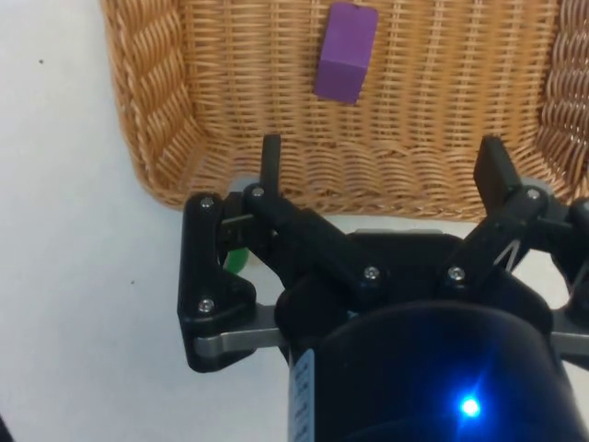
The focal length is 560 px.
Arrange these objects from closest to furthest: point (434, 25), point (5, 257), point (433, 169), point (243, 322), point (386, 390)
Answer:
point (386, 390) < point (243, 322) < point (434, 25) < point (433, 169) < point (5, 257)

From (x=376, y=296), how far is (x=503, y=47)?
288 millimetres

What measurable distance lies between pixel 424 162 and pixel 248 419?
306mm

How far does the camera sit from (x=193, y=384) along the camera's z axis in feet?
1.719

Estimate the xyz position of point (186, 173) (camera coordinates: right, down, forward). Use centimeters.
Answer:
(-7.5, -3.9, 38.1)

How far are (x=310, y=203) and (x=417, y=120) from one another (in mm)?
97

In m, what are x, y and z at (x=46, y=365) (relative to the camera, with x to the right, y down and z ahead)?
(-0.231, 0.124, 0.522)

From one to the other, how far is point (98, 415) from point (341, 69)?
0.410 m

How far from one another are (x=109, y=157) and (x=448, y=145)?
248 mm

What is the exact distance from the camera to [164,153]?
0.369 metres

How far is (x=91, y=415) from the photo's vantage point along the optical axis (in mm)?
551

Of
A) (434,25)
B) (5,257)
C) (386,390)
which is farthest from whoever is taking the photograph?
(5,257)

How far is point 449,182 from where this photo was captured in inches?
14.93

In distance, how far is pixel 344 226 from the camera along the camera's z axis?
0.435 m

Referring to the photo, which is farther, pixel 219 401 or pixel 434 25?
pixel 219 401

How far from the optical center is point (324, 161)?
1.268 ft

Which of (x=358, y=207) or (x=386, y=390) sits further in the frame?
(x=358, y=207)

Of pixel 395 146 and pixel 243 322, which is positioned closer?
pixel 243 322

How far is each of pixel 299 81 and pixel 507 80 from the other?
0.137 meters

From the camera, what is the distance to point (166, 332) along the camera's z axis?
49.6 cm

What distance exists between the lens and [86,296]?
0.482m

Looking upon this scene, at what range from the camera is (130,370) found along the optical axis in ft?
1.705

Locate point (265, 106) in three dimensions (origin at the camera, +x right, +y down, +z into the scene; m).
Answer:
(-0.021, -0.085, 0.385)
